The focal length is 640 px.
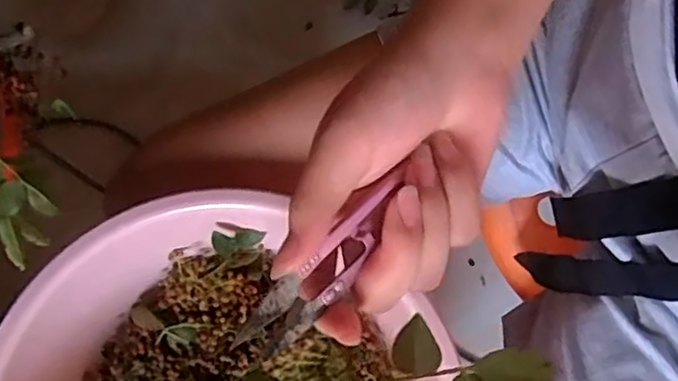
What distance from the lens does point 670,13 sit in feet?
1.225

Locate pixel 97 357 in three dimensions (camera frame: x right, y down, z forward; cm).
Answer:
(-20.4, 14.1, 54.2)

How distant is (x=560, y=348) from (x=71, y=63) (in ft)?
2.730

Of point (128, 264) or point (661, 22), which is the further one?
point (128, 264)

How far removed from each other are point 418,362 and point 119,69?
0.864 metres

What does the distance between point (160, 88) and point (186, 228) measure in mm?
620

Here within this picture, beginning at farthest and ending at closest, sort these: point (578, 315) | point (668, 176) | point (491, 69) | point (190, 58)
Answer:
point (190, 58)
point (578, 315)
point (668, 176)
point (491, 69)

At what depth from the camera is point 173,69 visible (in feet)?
3.448

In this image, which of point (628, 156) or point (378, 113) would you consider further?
point (628, 156)

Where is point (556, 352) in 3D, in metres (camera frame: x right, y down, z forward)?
(0.162, 0.120, 0.478)

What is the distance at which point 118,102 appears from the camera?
1.027 metres

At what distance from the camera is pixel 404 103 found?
24.6 centimetres

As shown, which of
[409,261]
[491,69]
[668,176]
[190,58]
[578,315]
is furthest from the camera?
[190,58]

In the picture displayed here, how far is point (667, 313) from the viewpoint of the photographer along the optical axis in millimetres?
429

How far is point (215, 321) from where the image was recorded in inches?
19.51

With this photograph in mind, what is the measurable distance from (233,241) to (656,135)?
293mm

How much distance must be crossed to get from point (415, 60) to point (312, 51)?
880 mm

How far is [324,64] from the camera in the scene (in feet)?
1.689

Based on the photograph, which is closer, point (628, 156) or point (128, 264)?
point (628, 156)

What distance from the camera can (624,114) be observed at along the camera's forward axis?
0.383 m

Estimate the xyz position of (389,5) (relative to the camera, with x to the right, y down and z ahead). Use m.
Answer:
(0.088, -0.319, 1.106)

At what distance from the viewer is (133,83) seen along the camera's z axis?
1.031m

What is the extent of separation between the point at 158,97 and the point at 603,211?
810 mm
